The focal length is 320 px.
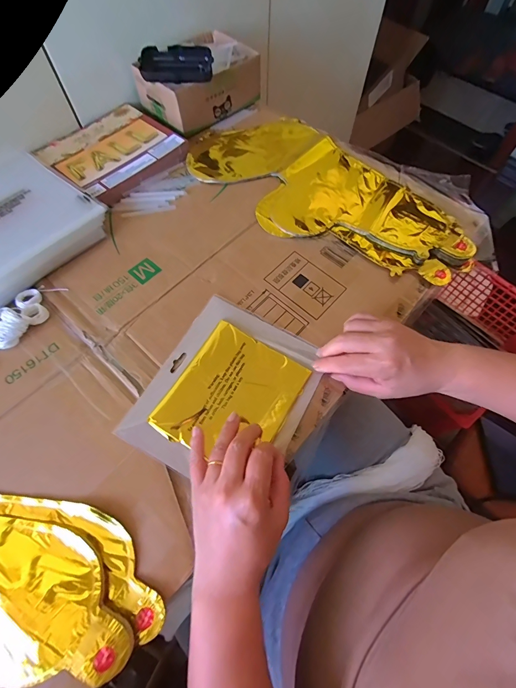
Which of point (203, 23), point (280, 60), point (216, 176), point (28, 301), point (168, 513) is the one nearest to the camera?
point (168, 513)

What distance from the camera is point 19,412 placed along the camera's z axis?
343mm

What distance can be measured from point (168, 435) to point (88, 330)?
0.554 ft

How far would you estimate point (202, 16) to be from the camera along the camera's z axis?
73.2cm

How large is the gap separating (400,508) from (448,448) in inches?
15.35

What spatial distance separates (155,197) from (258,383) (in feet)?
1.105

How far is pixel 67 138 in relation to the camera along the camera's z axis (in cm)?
54.4

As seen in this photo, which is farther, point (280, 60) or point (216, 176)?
point (280, 60)

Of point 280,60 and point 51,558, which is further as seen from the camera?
point 280,60

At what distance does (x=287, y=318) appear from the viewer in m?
0.401

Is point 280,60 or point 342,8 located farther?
point 280,60

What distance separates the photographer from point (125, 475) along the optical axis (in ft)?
1.043

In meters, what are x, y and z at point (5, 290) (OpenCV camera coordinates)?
(-0.317, -0.067, 0.401)

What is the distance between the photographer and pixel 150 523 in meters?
0.301

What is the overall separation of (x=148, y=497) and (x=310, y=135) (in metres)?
0.592

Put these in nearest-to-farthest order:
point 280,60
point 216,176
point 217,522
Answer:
1. point 217,522
2. point 216,176
3. point 280,60

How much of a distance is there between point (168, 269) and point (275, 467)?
0.936 ft

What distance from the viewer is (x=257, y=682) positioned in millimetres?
237

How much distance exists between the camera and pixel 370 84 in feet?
4.553

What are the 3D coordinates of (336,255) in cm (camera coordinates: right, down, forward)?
(11.0, -12.4, 44.4)

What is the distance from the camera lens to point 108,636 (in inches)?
10.06

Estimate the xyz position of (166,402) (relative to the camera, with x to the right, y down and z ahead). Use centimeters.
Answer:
(-9.8, 6.3, 34.5)

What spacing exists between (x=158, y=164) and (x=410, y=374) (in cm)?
48.7
